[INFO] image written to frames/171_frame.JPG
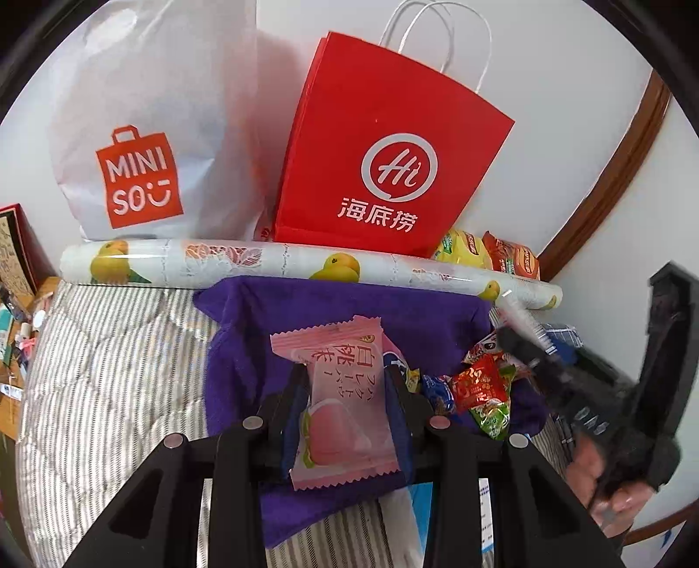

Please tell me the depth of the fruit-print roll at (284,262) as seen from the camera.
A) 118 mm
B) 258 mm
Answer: B
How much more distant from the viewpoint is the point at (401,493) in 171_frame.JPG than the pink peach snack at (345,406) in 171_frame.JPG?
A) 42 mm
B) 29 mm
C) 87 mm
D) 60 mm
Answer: A
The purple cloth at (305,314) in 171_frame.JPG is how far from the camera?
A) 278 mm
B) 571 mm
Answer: A
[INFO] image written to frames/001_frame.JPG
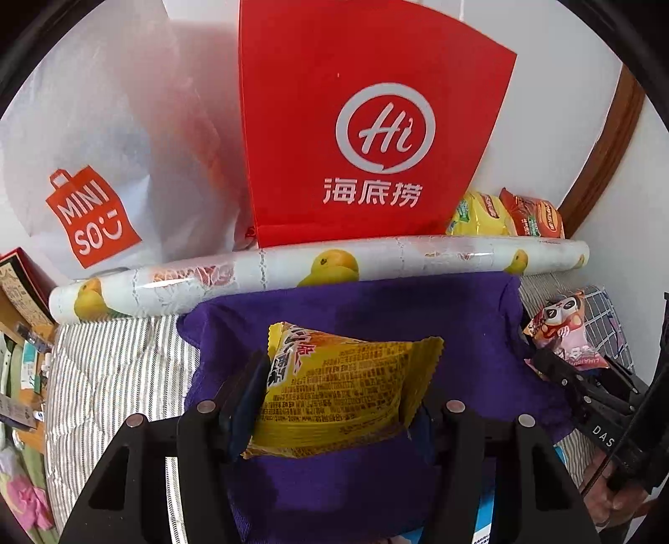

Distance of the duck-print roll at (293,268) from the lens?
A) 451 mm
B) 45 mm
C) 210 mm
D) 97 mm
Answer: C
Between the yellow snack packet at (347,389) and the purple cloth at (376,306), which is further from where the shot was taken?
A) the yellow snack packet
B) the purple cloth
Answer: B
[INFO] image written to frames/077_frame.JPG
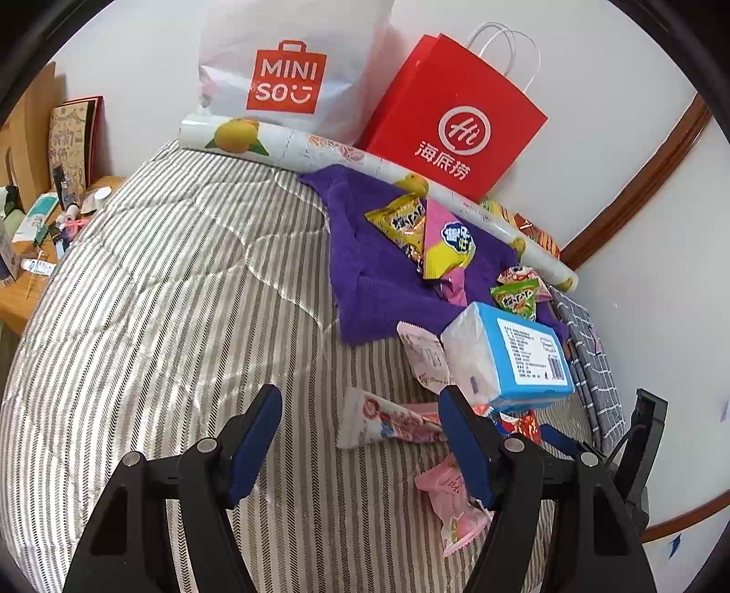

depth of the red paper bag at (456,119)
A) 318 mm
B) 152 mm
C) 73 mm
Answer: A
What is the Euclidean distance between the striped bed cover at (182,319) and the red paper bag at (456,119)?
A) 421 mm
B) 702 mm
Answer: A
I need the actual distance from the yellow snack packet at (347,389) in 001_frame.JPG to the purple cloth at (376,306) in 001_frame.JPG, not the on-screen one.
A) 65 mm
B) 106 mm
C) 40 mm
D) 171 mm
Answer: D
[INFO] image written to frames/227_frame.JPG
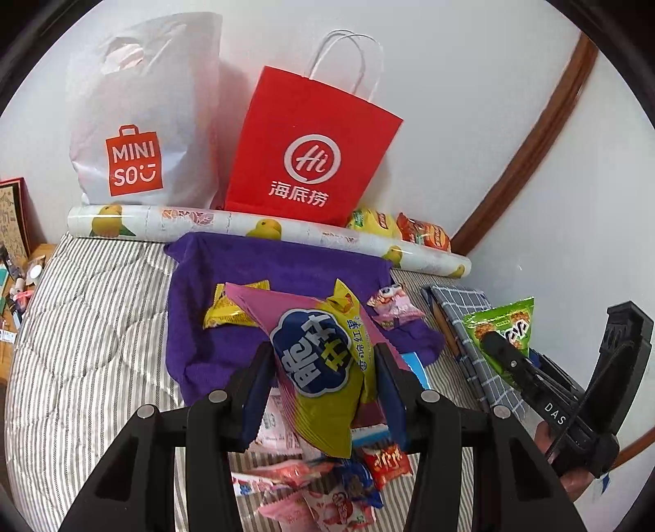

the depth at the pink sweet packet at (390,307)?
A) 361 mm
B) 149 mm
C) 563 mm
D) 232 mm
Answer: A
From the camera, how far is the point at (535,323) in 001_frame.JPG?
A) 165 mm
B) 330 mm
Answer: A
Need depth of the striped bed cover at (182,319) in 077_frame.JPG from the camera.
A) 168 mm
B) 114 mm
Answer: A
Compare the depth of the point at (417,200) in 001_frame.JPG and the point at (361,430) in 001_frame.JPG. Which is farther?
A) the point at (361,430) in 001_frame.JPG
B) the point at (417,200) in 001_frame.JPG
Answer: B
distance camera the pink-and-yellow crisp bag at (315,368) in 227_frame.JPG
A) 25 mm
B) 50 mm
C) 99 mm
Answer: C
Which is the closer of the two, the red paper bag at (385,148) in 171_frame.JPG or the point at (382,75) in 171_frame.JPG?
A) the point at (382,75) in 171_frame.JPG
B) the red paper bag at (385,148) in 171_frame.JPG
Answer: A
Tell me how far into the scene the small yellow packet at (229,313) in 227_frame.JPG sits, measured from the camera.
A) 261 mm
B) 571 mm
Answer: A
